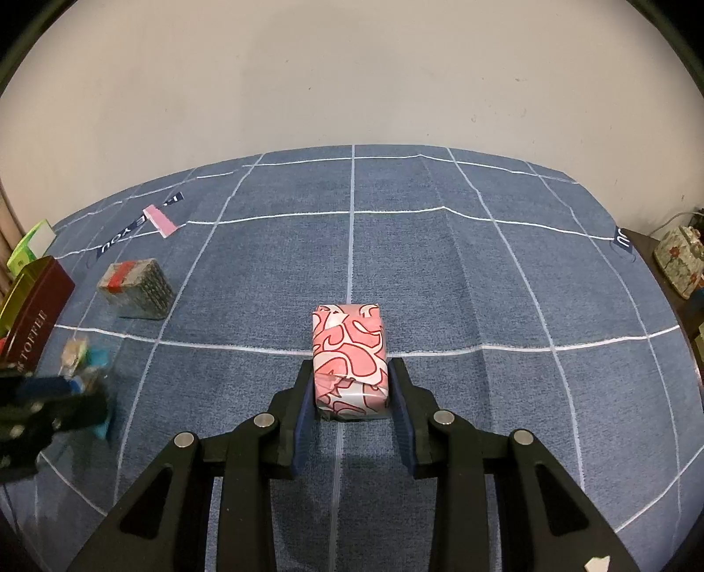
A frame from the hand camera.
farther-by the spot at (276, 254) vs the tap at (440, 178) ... No tap in this image.
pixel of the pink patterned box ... (350, 352)
